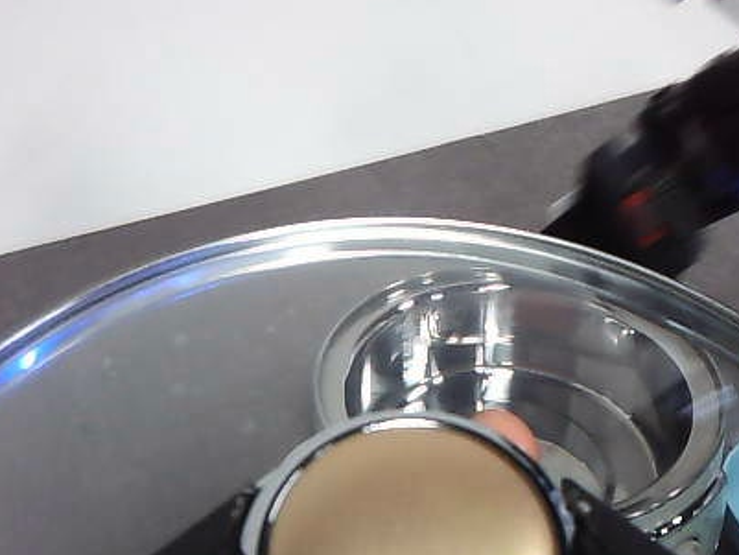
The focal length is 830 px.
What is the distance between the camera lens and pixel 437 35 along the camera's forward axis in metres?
0.920

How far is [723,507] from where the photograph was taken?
0.446 meters

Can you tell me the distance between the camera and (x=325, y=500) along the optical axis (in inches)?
4.20

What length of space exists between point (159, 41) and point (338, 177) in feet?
0.784

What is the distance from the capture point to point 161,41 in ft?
2.661

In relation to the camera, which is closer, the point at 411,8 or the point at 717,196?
the point at 717,196

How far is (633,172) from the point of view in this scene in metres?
0.399

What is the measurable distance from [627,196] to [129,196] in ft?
2.011

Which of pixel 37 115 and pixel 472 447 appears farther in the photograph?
pixel 37 115

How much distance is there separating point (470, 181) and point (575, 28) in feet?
0.750

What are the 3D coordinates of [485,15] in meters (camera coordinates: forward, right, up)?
(0.928, 0.126, 0.283)

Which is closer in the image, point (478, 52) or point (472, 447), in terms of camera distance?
point (472, 447)

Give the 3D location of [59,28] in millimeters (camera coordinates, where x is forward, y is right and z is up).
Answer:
(770, -270, 217)

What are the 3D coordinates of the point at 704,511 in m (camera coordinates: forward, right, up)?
(0.419, 0.174, -0.121)

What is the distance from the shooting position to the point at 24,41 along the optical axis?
76.5cm

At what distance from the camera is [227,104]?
0.872 meters

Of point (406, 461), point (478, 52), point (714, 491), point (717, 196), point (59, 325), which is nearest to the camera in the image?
point (406, 461)

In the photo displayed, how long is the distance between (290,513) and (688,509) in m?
0.361

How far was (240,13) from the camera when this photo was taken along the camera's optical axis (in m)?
0.826

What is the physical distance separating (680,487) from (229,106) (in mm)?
617

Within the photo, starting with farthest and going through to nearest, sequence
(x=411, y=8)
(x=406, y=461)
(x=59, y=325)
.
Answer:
(x=411, y=8) → (x=59, y=325) → (x=406, y=461)

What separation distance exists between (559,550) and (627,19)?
3.282ft

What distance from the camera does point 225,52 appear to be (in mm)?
840
